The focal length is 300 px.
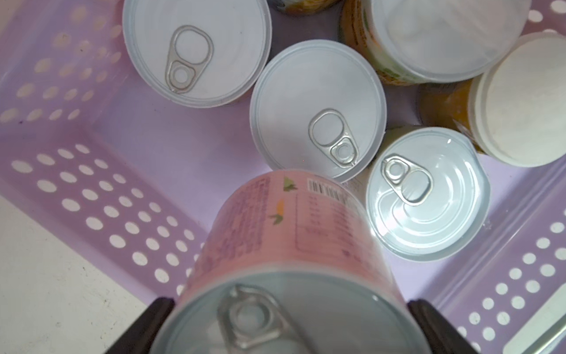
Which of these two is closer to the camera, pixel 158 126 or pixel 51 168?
pixel 51 168

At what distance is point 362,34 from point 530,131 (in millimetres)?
102

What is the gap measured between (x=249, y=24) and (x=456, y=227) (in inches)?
6.38

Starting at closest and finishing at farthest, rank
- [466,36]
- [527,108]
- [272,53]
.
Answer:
[466,36] < [527,108] < [272,53]

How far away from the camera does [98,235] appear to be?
0.525 feet

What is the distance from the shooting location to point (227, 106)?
0.217 metres

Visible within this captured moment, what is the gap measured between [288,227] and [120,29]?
16.1 centimetres

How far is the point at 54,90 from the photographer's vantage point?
16.3 cm

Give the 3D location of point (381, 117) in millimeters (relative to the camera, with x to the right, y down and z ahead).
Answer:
(55, -32, 161)

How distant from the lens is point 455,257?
25.0cm

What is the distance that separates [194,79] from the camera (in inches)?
6.11

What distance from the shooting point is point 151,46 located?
152 millimetres

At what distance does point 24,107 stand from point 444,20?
0.210m

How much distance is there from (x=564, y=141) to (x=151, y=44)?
0.226 m

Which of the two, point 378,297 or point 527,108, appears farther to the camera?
point 527,108

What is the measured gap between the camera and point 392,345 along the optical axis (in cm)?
8.0

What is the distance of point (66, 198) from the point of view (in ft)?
0.530

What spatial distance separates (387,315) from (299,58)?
0.395 ft

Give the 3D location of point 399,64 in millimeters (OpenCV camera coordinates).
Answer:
(57, -52, 139)

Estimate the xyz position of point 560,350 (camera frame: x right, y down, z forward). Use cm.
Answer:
(16.9, 9.8, 18.5)

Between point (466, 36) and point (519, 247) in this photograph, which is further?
point (519, 247)

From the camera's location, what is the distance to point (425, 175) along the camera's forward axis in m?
0.171

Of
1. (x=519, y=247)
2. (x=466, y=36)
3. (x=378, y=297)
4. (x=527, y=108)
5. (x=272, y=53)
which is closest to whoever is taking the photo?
(x=378, y=297)
